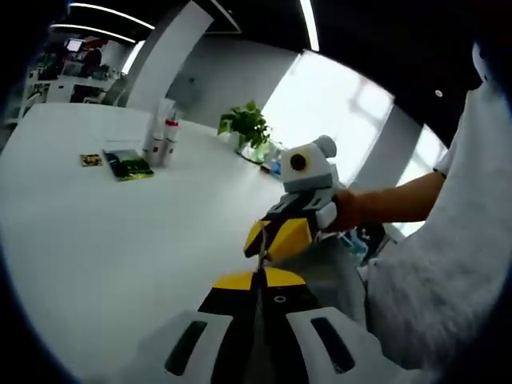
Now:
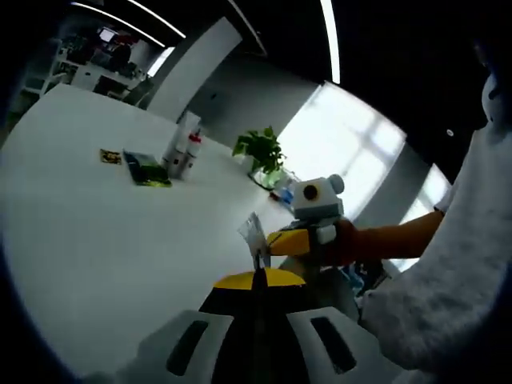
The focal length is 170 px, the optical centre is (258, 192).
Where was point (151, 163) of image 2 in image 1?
[132, 157]
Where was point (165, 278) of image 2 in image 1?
[156, 272]
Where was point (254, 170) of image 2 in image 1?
[241, 145]
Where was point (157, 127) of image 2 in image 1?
[136, 121]
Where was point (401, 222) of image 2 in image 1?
[398, 184]
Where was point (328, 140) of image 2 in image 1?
[314, 108]
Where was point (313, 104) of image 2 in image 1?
[294, 74]
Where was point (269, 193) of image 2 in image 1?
[259, 167]
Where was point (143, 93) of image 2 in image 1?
[119, 91]
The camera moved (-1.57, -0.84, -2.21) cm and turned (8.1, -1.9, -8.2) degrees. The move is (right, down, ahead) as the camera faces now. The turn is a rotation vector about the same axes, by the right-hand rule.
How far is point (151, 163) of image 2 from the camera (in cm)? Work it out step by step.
Same point in image 1: (132, 157)
Lens distortion: too large to triangulate
Depth by eye ≈ 41.0 cm
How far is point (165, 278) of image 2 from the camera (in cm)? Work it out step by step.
Same point in image 1: (156, 272)
Lens distortion: too large to triangulate
Depth by eye ≈ 19.2 cm
